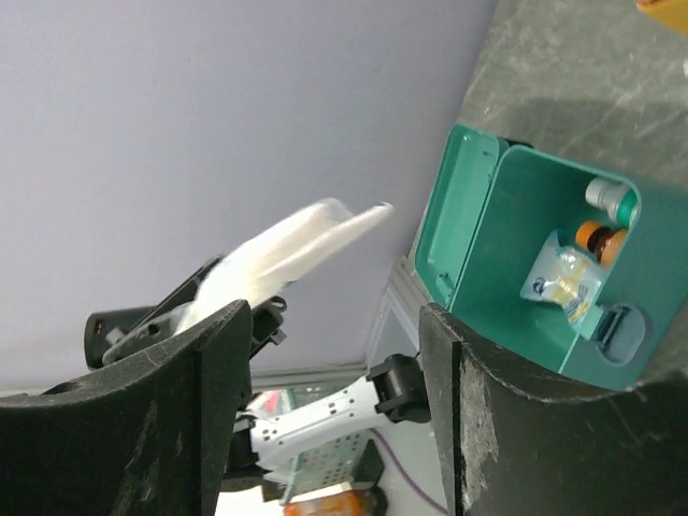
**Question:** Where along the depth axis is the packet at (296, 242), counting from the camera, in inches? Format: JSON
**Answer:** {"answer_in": 7.8}

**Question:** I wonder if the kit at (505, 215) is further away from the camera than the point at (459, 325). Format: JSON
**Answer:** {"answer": true}

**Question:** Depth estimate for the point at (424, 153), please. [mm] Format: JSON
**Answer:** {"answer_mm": 741}

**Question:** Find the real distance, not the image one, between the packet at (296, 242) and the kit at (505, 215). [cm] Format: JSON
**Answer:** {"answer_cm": 32.0}

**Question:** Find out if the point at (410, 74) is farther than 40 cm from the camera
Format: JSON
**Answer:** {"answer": true}

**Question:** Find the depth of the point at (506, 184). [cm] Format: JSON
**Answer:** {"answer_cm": 43.4}

